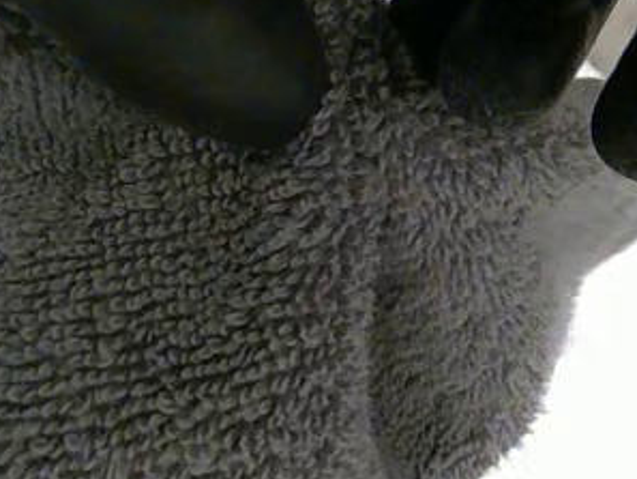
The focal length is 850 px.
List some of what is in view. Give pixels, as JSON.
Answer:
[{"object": "towel", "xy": [37, 301]}]

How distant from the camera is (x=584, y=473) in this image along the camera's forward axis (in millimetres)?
383

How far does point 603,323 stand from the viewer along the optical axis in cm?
44.0

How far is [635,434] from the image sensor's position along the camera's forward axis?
0.405 m

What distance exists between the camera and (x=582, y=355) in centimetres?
42.1

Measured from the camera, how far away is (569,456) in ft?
1.263
